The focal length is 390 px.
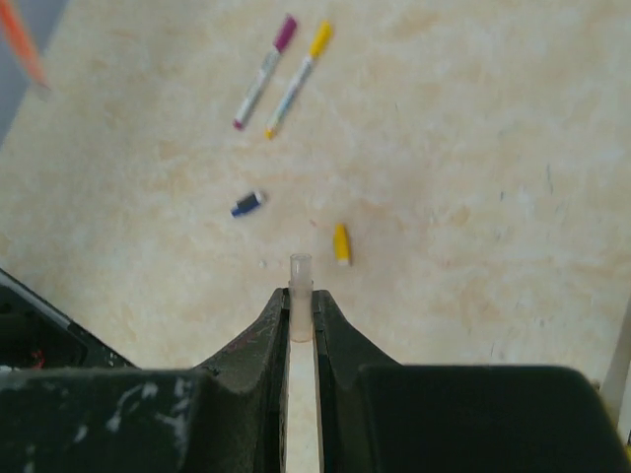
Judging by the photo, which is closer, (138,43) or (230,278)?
(230,278)

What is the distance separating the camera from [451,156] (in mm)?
354

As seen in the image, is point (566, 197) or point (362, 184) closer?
point (566, 197)

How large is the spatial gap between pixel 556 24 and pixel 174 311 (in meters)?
0.471

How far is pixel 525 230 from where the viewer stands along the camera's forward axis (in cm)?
32.1

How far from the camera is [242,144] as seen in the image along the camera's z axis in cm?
43.6

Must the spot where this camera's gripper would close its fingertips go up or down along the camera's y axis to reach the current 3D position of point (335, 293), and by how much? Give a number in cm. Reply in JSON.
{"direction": "down", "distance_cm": 3.1}

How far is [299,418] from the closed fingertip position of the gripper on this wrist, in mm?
60

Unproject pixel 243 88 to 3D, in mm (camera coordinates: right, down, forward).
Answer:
(-85, -177, 451)

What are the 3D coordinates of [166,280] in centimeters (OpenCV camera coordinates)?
(-17.0, 4.7, 43.9)

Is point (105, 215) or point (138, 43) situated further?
point (138, 43)

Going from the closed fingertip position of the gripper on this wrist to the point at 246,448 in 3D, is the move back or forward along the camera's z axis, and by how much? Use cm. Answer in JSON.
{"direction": "back", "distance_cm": 10.9}

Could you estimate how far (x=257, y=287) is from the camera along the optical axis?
1.304 feet

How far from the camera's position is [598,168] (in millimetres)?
311

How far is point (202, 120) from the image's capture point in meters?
0.463

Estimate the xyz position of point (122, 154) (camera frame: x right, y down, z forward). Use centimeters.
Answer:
(-25.1, -11.1, 49.9)

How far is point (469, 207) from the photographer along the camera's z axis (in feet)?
1.116

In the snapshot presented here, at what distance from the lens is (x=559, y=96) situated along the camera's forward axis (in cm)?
33.1

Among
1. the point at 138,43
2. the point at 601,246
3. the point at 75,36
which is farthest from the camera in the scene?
the point at 75,36

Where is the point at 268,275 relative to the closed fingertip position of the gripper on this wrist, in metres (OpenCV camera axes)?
(-0.044, 0.017, 0.246)

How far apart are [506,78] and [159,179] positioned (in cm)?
39.1

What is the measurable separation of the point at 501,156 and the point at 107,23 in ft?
1.873

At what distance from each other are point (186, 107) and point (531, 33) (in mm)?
379

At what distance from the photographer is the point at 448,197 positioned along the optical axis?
1.142ft

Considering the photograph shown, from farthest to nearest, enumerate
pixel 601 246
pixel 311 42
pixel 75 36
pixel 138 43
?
1. pixel 75 36
2. pixel 138 43
3. pixel 311 42
4. pixel 601 246

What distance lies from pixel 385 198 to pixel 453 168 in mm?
67

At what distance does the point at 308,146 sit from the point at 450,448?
0.394 meters
